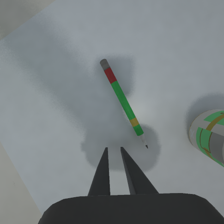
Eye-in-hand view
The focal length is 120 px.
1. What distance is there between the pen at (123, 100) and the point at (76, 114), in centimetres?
6.4 cm.
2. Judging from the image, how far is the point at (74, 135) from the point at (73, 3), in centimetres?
16.0 cm.
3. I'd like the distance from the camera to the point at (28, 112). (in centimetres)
16.7 cm.
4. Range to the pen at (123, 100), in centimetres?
14.6 cm.
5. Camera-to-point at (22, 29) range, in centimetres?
15.7 cm.
